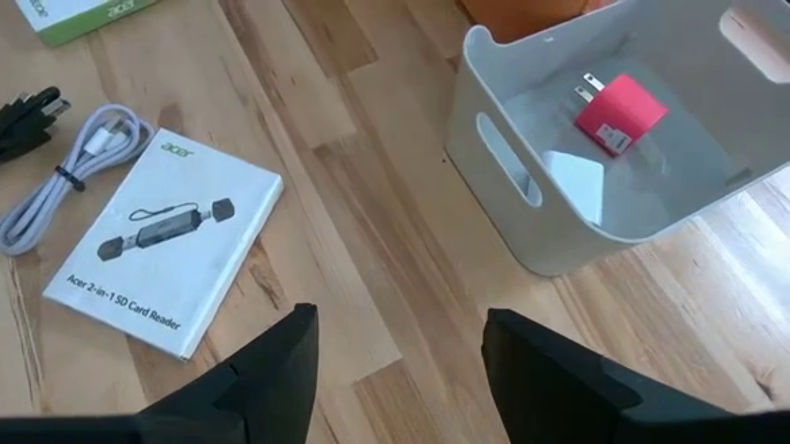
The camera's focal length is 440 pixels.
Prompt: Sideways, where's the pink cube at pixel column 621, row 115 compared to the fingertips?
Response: 15.5 centimetres right

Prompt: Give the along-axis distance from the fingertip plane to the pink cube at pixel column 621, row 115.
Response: About 19.7 centimetres

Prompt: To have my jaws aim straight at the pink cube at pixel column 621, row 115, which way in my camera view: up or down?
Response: Up

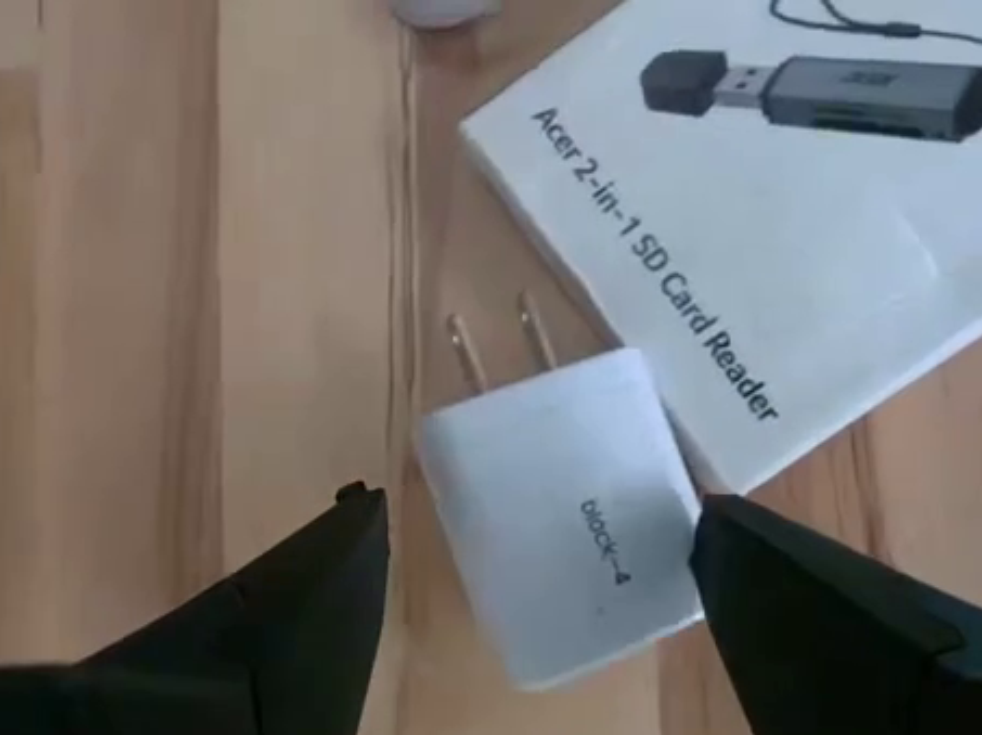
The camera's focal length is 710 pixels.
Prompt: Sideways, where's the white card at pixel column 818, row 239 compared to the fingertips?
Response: 4.6 centimetres right

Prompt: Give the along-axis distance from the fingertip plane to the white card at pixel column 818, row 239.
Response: About 2.4 centimetres

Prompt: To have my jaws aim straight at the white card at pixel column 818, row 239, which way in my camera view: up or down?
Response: Up

